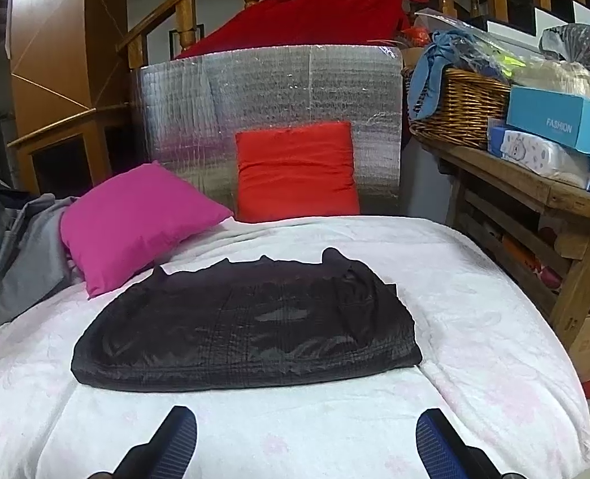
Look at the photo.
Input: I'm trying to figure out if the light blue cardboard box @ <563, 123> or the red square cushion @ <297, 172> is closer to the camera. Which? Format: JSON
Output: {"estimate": "light blue cardboard box"}
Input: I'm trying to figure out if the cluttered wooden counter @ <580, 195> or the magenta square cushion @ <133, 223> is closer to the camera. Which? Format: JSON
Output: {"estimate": "cluttered wooden counter"}
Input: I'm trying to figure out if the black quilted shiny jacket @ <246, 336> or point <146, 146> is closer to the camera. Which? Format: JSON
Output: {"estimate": "black quilted shiny jacket @ <246, 336>"}
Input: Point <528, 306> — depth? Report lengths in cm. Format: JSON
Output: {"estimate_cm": 59.3}
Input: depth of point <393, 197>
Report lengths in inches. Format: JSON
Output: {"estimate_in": 50.4}
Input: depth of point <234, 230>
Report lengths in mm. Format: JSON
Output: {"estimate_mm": 930}
